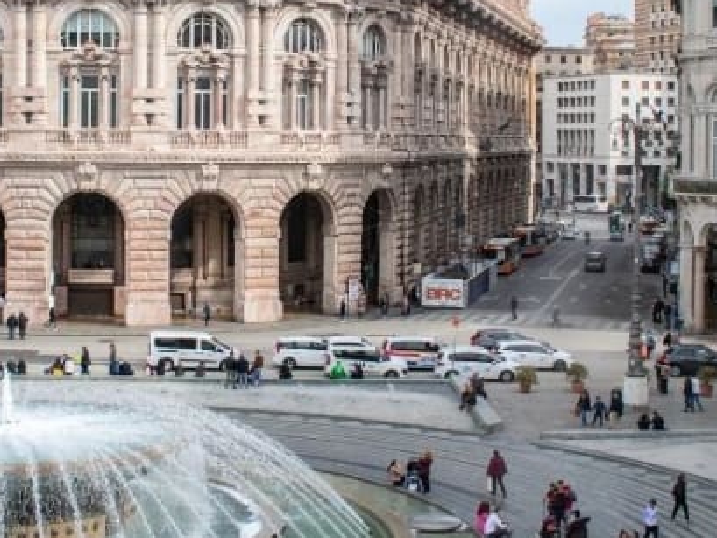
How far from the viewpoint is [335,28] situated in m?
68.0

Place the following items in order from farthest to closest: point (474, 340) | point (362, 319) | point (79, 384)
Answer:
point (362, 319) > point (474, 340) > point (79, 384)

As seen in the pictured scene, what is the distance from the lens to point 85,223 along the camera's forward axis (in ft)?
220

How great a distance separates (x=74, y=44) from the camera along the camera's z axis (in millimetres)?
63889

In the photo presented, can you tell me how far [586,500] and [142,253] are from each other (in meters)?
30.9

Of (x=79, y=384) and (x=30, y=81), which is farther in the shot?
(x=30, y=81)

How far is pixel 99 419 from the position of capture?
3223 centimetres

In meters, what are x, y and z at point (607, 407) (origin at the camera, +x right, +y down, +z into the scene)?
(7.07, 3.91, 46.88)

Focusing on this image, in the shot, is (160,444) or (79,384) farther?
(79,384)

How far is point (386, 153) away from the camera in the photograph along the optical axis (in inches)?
2795

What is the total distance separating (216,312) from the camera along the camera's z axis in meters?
68.7

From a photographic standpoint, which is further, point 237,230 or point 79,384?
point 237,230

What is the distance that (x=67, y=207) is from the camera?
66806mm

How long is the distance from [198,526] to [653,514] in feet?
29.6

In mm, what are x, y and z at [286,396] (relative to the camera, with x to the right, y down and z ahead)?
(-2232, 3915, 50219)

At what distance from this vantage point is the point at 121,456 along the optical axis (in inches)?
1150

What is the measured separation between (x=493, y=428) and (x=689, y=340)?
19640mm

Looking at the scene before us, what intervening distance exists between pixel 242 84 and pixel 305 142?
365 centimetres

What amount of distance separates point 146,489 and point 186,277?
3926 cm

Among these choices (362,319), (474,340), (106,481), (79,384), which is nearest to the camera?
(106,481)

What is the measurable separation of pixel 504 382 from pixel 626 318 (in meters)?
20.8

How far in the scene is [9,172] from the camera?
63.7 m

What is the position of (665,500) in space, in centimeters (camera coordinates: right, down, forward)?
(693, 520, 3750)
